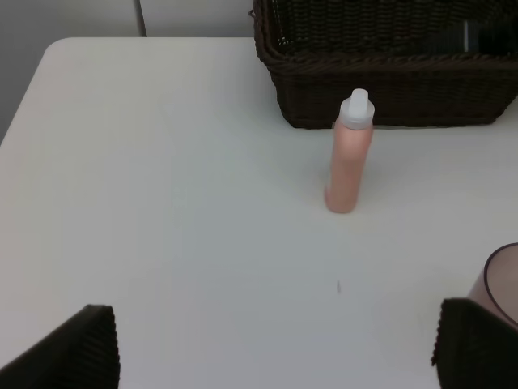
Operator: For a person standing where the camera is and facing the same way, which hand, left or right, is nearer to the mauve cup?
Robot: right
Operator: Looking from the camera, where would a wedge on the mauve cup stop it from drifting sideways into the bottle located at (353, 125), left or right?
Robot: left
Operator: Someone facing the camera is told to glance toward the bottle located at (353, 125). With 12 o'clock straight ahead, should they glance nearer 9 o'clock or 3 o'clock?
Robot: 9 o'clock
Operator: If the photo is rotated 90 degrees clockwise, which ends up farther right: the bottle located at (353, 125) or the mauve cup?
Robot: the bottle
